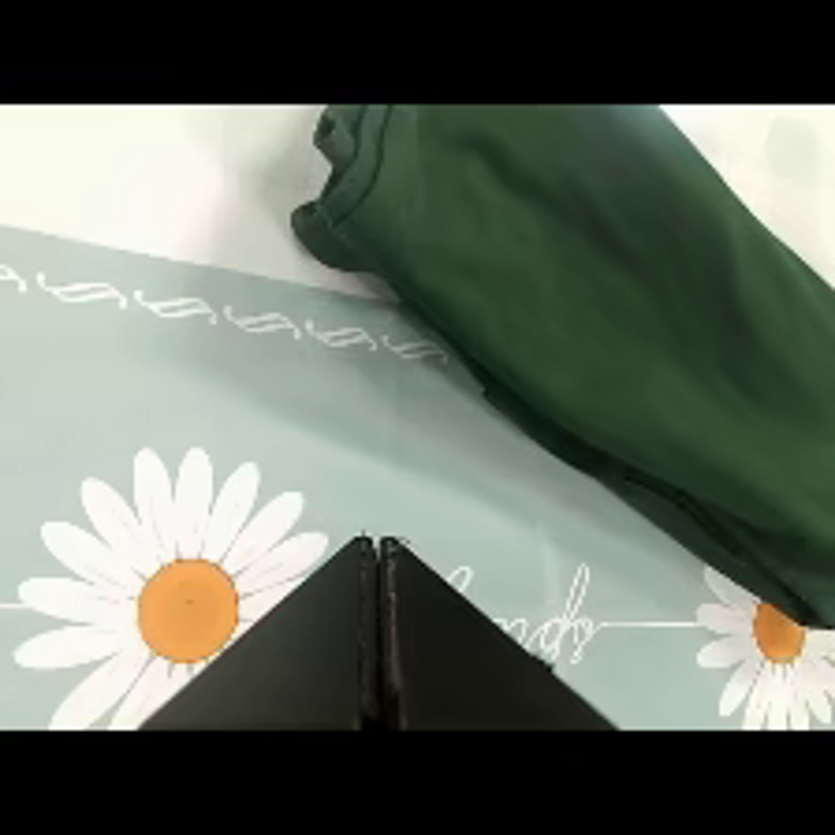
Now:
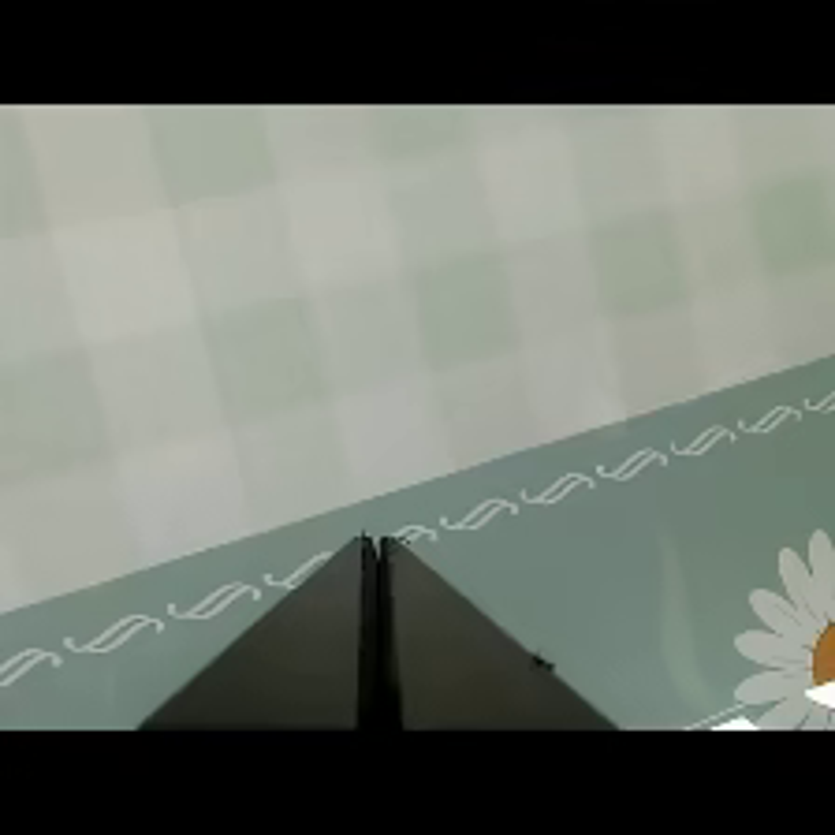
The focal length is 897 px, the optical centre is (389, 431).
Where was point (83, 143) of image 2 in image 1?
out of view
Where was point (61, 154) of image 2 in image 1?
out of view
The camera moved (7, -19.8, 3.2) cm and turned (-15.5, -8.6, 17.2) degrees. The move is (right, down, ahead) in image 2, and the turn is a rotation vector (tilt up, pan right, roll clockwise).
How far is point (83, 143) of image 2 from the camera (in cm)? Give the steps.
Match in image 1: out of view, so can't triangulate
Estimated depth ≈ 30.0 cm
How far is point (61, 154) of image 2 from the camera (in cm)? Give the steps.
Match in image 1: out of view, so can't triangulate
Estimated depth ≈ 29.8 cm
